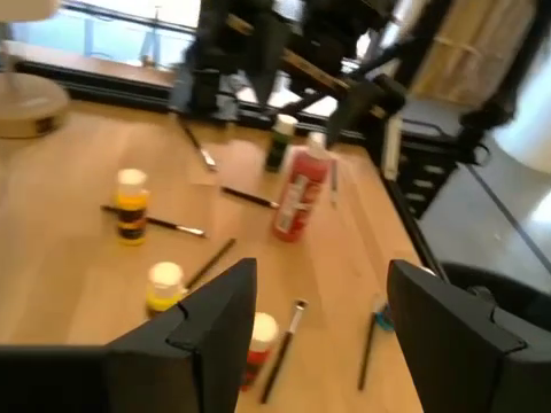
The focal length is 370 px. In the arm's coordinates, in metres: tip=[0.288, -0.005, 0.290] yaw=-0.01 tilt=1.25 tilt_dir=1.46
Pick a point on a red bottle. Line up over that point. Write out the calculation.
Red bottle: at (310, 164)
Spot straight below the gripper: below the picture
Error right in the picture ~ 0.061 m
Error up in the picture ~ 0.317 m
Picture right, in the arm's axes = (cos(yaw), sin(yaw)) = (cos(-0.01), sin(-0.01)) = (1.000, -0.010)
Picture up, in the arm's axes = (-sin(yaw), cos(yaw)) = (0.010, 1.000)
Move = error right * picture right + error up * picture up = 0.061 * (1.000, -0.010) + 0.317 * (0.010, 1.000) = (0.064, 0.316) m
New position = tip + move = (0.288, -0.005) + (0.064, 0.316) = (0.352, 0.311) m
Length of the move = sqrt(0.064**2 + 0.316**2) = 0.322 m
Lined up already (within 0.02 m)? 0.322 >= 0.02, so no
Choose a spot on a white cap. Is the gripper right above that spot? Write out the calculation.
White cap: at (264, 322)
Spot straight below the gripper: below the picture
Error right in the picture ~ 0.024 m
Error up in the picture ~ 0.114 m
Picture right, in the arm's axes = (cos(yaw), sin(yaw)) = (cos(-0.01), sin(-0.01)) = (1.000, -0.010)
Picture up, in the arm's axes = (-sin(yaw), cos(yaw)) = (0.010, 1.000)
Move = error right * picture right + error up * picture up = 0.024 * (1.000, -0.010) + 0.114 * (0.010, 1.000) = (0.025, 0.114) m
New position = tip + move = (0.288, -0.005) + (0.025, 0.114) = (0.313, 0.109) m
Length of the move = sqrt(0.025**2 + 0.114**2) = 0.117 m
Lined up (within 0.02 m)? 0.117 >= 0.02, so no
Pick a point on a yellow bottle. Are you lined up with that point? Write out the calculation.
Yellow bottle: at (131, 200)
Spot straight below the gripper: below the picture
Error right in the picture ~ -0.133 m
Error up in the picture ~ 0.256 m
Picture right, in the arm's axes = (cos(yaw), sin(yaw)) = (cos(-0.01), sin(-0.01)) = (1.000, -0.010)
Picture up, in the arm's axes = (-sin(yaw), cos(yaw)) = (0.010, 1.000)
Move = error right * picture right + error up * picture up = -0.133 * (1.000, -0.010) + 0.256 * (0.010, 1.000) = (-0.130, 0.257) m
New position = tip + move = (0.288, -0.005) + (-0.130, 0.257) = (0.158, 0.252) m
Length of the move = sqrt((-0.130)**2 + 0.257**2) = 0.288 m
Lined up (within 0.02 m)? 0.288 >= 0.02, so no
